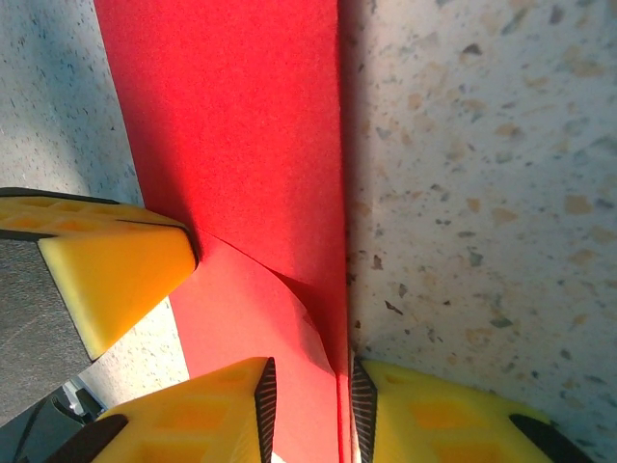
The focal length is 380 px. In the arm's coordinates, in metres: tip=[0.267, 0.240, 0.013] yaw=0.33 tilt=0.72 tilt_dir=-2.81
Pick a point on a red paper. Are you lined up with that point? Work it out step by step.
Red paper: at (228, 84)
Where the gripper would land if lowered vertically: (330, 362)
Error right in the image ~ -0.028 m
Error up in the image ~ 0.066 m
Image right, in the arm's axes = (cos(yaw), sin(yaw)) = (cos(0.33), sin(0.33)) = (0.946, 0.324)
Image up, in the arm's axes = (-sin(yaw), cos(yaw)) = (-0.324, 0.946)
Move = error right * image right + error up * image up = -0.028 * (0.946, 0.324) + 0.066 * (-0.324, 0.946) = (-0.048, 0.053) m
Goal = tip + move = (0.267, 0.240) + (-0.048, 0.053) = (0.219, 0.293) m
Length of the move = sqrt((-0.048)**2 + 0.053**2) = 0.072 m
Lined up (within 0.02 m)? 0.072 >= 0.02, so no
